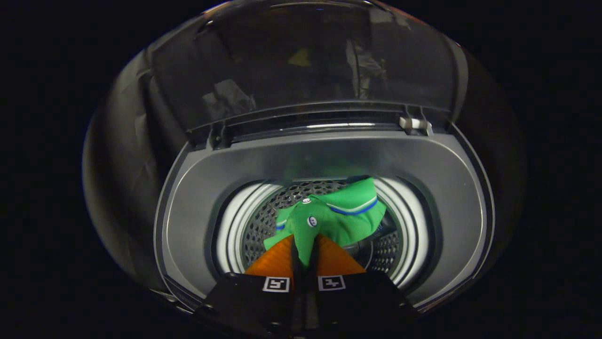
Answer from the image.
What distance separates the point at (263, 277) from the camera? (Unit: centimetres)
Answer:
6.4
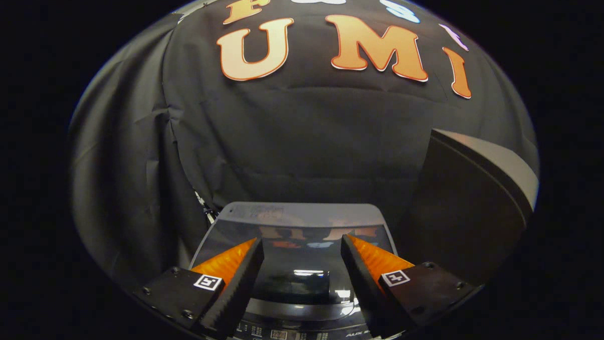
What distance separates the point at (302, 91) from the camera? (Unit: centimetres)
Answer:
47.7
